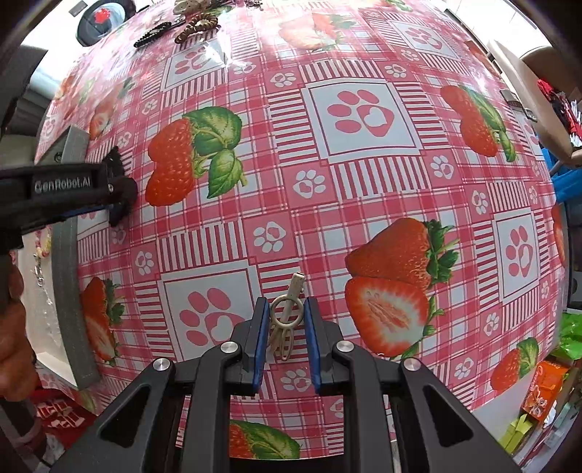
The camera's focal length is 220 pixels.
Please estimate how far the surface at <282, 390> lies from the surface at <233, 122>. Measure in centimeters. Tell me briefly.
About 19.0 cm, straight-line.
What depth does the camera see the surface at <362, 391> at? Measure in centimeters. Tell me briefly.
I'd say 5.5 cm.
Depth of the surface at <237, 253> from the viewer? Measure in centimeters. Tell me briefly.
Somewhere near 13.6 cm.
Along the viewing direction, how far away is the surface at <233, 122>? Measure in centimeters. Tell me briefly.
Approximately 14.1 cm.
